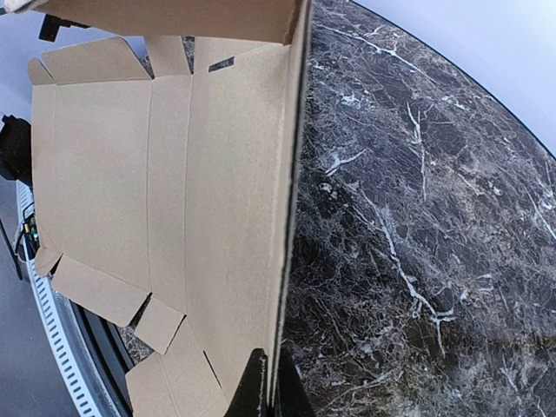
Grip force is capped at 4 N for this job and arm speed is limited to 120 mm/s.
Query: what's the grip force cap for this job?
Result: The grip force is capped at 4 N.
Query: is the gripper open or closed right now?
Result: The gripper looks nearly closed, with its fingertips close together.
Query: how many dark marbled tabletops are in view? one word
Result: One
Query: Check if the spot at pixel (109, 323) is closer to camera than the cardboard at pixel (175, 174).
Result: no
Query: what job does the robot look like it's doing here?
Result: It seems to be handling or folding a cardboard box blank.
